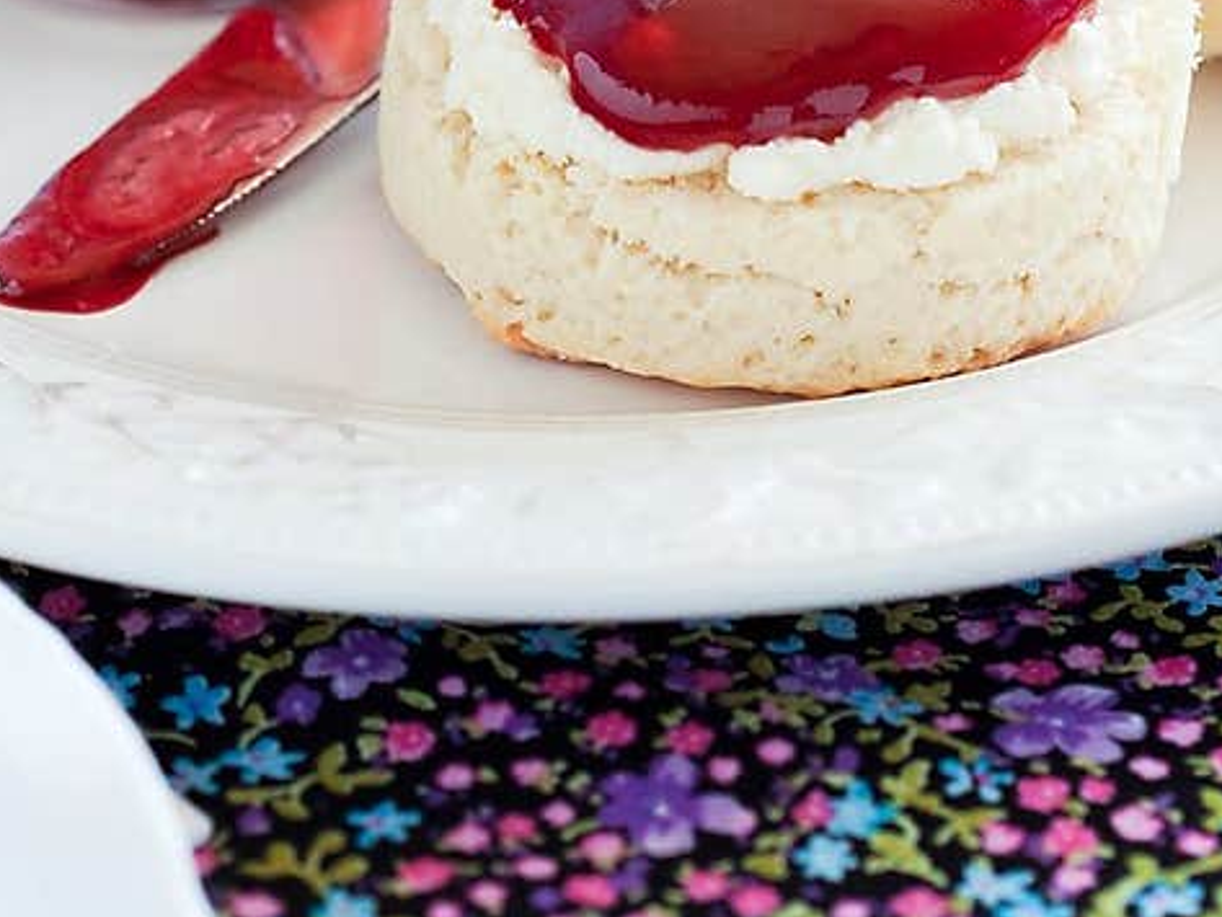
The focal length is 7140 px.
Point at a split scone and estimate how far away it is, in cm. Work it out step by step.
Pixel: (784, 86)
Opposite edges: (388, 58), (1184, 114)
Apparent span = √((1184 − 388)² + (114 − 58)²) = 798 px
True span ≈ 5.7 cm
Depth = focal length × true span ÷ apparent span = 7140 × 5.7 ÷ 798 = 51.0 cm
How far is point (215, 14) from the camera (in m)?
0.57
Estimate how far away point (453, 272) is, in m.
0.52
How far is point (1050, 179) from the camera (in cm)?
51.2
